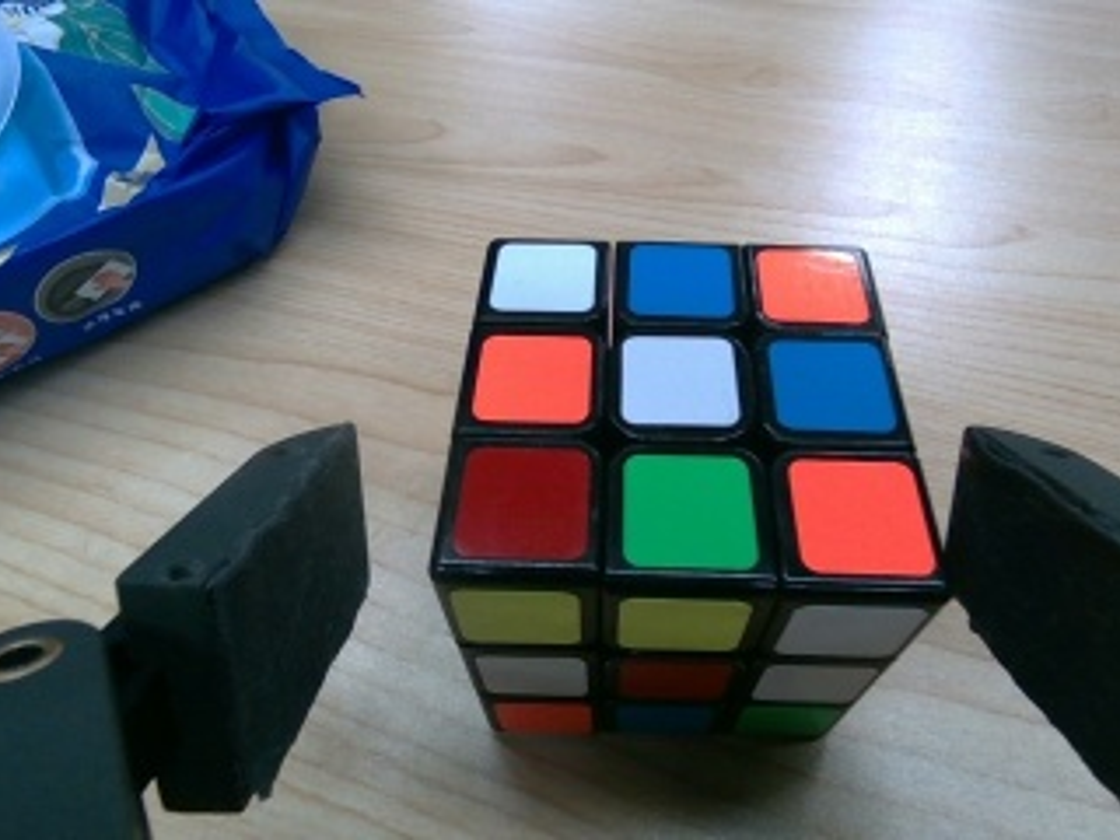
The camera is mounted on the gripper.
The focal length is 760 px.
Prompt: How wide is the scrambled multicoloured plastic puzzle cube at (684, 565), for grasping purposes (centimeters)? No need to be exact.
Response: 5

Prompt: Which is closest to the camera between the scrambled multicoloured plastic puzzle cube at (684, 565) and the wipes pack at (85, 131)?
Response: scrambled multicoloured plastic puzzle cube

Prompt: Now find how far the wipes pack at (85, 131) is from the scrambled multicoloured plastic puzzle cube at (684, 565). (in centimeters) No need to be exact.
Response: 18

